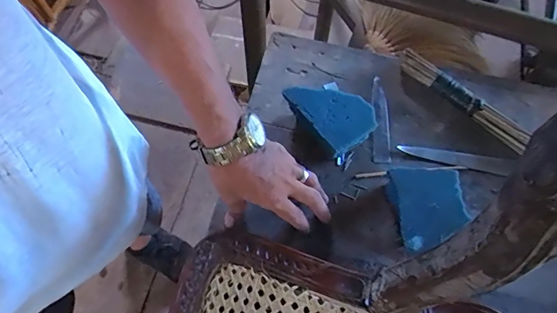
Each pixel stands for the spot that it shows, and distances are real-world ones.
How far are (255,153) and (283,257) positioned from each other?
0.13m

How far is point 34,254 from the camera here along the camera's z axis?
0.41m

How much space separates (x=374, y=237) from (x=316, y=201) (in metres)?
0.09

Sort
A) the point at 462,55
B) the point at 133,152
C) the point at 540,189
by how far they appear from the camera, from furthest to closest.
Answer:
1. the point at 462,55
2. the point at 133,152
3. the point at 540,189

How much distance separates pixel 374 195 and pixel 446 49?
66.6 centimetres

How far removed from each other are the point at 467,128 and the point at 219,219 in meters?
0.37

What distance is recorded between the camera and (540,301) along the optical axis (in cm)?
49.3

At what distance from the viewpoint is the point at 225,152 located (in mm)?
428

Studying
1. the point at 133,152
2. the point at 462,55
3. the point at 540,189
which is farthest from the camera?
the point at 462,55

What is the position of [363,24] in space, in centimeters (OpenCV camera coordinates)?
(25.0, -38.7, 118.2)

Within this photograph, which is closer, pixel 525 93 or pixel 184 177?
pixel 525 93

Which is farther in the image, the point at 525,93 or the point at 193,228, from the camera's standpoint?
the point at 193,228

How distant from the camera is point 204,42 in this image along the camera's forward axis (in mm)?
388

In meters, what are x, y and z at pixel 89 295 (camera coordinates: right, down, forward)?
(-0.519, 0.381, 1.105)

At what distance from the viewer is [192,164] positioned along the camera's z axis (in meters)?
1.31

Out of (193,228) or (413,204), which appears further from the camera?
(193,228)

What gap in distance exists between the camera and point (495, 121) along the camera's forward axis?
0.56m

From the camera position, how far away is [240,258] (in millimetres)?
474

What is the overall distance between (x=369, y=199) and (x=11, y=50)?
0.43 meters

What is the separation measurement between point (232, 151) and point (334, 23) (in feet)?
4.08

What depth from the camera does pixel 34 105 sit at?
0.916 feet

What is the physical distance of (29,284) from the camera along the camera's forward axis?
446 millimetres

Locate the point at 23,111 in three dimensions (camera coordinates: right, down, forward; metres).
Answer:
(-0.174, -0.031, 0.274)
